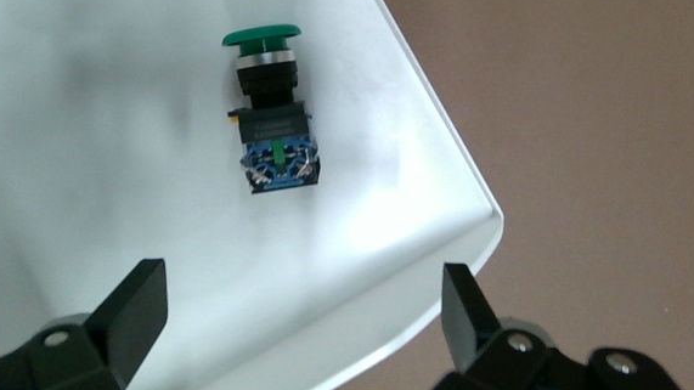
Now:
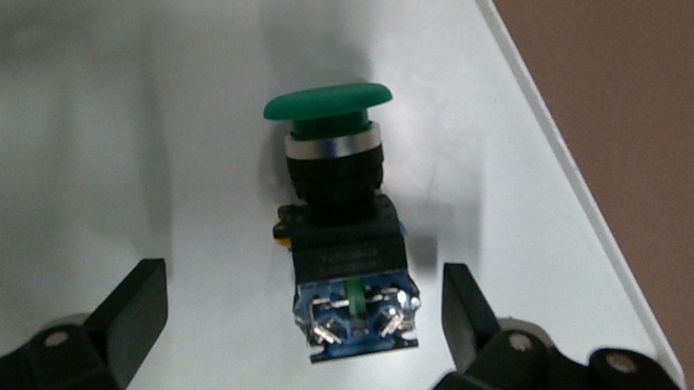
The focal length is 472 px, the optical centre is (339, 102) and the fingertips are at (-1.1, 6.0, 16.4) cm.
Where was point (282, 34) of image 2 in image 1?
[237, 2]
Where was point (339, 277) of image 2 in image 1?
[267, 139]
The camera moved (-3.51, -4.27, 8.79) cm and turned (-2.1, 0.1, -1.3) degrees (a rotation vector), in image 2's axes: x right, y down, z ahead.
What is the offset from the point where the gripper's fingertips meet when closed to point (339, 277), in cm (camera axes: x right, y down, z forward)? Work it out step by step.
Match in image 1: (267, 139)
Lens distortion: small
Corrected for the turn = (267, 139) rotated by (2.1, -0.1, 1.3) degrees = (266, 120)
Shift in y = 120 − 277 = -157 px
Pixels from centre = 120 − 102 = 18 px
Depth = (focal length × move down − pixels from centre × move ahead) / shift = (472 × (-4.27) − 18 × 8.79) / (-157) = (-2015.44 − 158.22) / (-157) = -2173.66 / (-157) = 13.8 cm
Right of the camera = (x − centre x) × depth / focal length = (339 − 339) × 13.8 / 472 = 0.0 cm
Down from the camera = (y − centre y) × depth / focal length = (277 − 102) × 13.8 / 472 = 5.1 cm
From the fingertips = (right, down, depth) − fingertips = (0.0, 5.1, 13.8) − (-1.1, 6.0, 16.4) = (1.1, -0.9, -2.6) cm
If I closed now, would that point be between the fingertips? maybe
